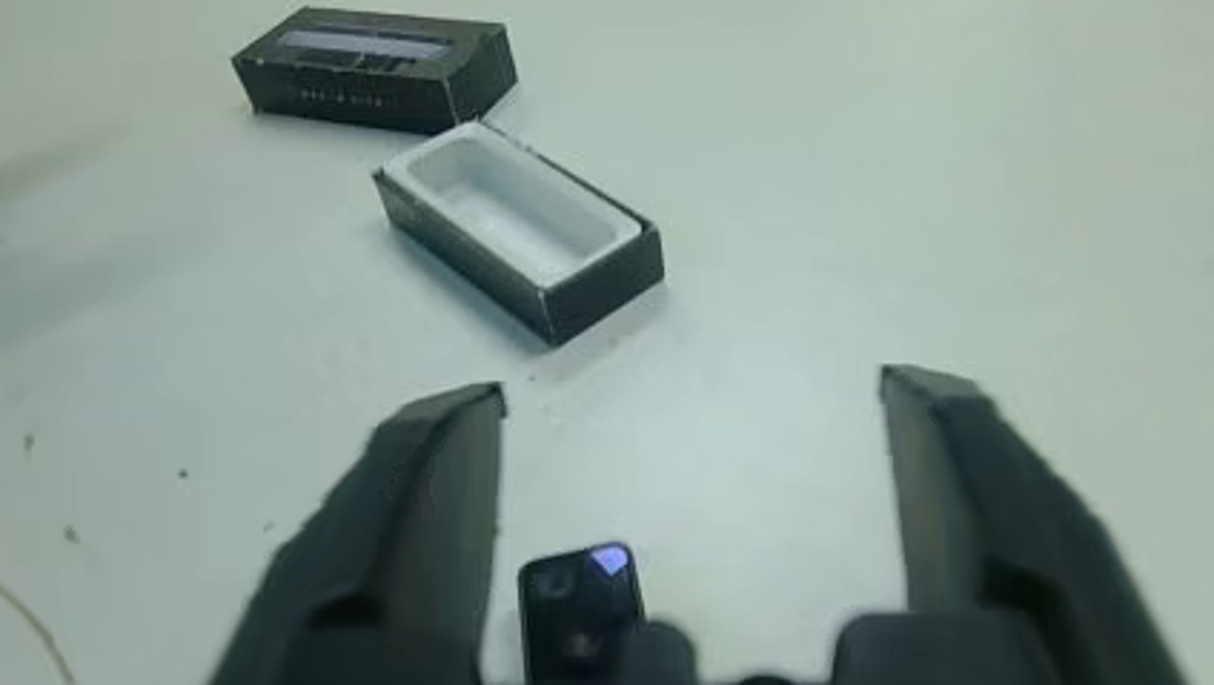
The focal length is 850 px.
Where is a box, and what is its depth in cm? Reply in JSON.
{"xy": [402, 73], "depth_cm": 35.6}
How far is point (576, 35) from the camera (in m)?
0.42
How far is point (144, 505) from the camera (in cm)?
24.3
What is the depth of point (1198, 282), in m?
0.27
